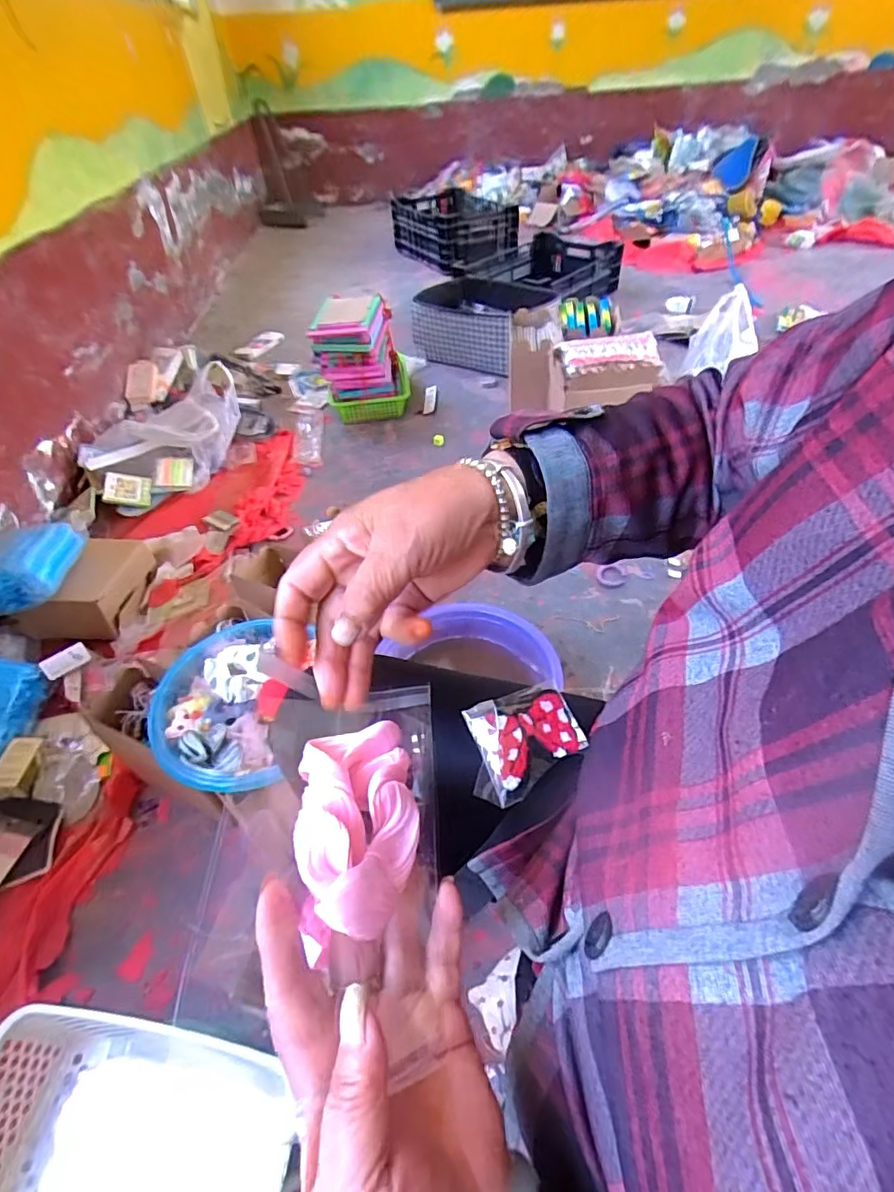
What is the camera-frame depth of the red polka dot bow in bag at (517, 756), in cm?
37.8
